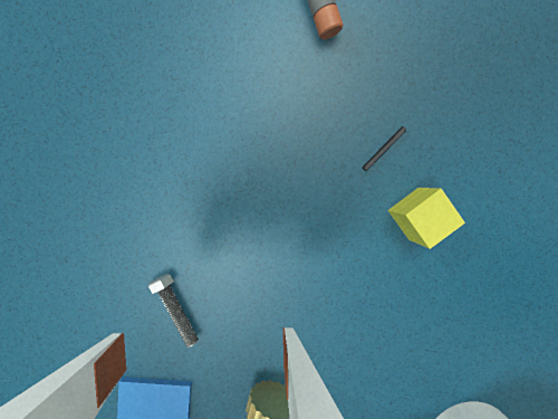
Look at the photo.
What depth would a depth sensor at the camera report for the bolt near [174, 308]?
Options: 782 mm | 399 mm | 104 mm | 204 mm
204 mm
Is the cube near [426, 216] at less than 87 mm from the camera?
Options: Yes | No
No
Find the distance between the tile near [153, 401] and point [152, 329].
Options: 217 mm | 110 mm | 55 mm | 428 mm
55 mm
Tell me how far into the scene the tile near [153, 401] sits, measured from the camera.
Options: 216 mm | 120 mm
216 mm
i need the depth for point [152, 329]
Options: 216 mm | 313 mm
216 mm
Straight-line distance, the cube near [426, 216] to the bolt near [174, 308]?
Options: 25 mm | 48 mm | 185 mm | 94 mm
185 mm
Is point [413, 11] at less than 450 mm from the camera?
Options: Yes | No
Yes
